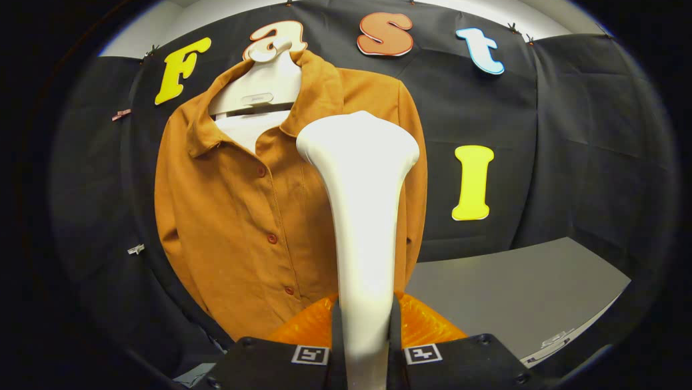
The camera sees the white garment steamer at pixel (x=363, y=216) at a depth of 4.5 in.
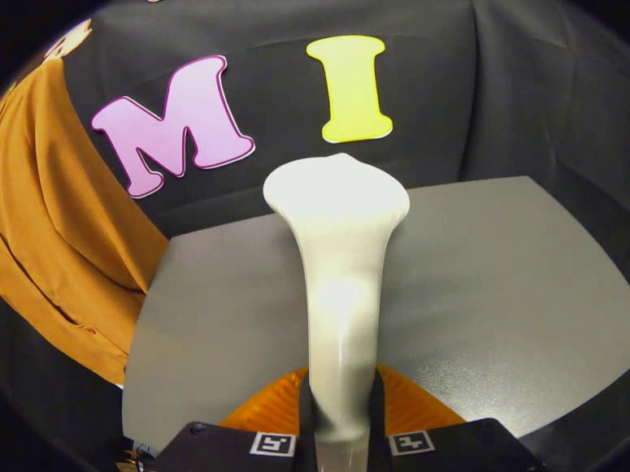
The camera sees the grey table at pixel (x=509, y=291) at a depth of 6.6 in.
